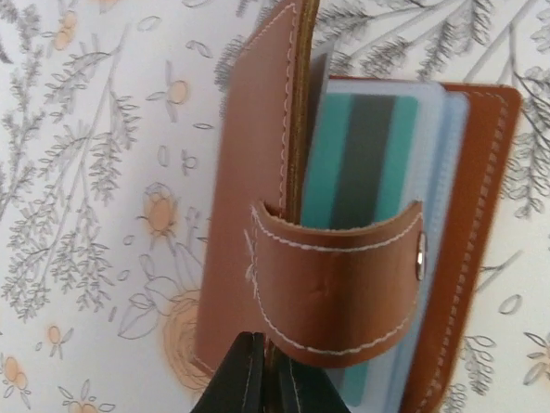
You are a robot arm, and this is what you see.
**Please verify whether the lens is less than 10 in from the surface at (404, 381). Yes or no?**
Yes

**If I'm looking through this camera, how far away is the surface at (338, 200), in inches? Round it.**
Roughly 4 in from the viewpoint.

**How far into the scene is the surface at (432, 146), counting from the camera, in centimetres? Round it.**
It's about 10 cm away.

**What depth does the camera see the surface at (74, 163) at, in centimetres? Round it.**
Somewhere near 18 cm.

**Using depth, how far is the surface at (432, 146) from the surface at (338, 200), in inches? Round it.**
Best guess: 1 in.

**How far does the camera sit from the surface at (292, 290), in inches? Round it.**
Roughly 3 in from the viewpoint.

